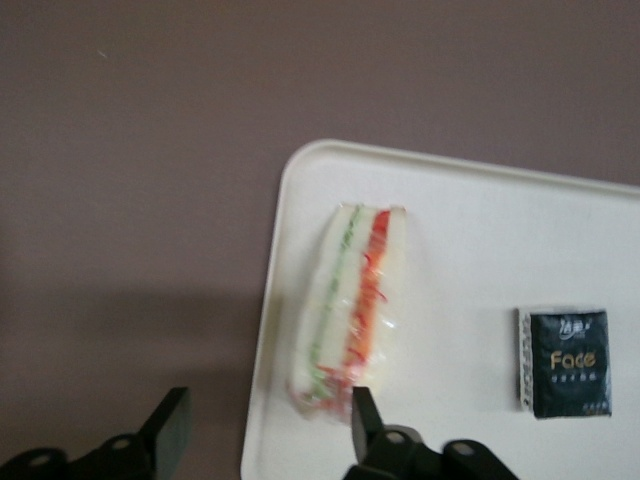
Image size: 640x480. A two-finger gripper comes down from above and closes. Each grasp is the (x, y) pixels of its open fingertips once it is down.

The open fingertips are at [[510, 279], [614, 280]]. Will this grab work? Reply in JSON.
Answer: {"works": false, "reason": "misses"}

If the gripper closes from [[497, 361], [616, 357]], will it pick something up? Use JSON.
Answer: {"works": true}

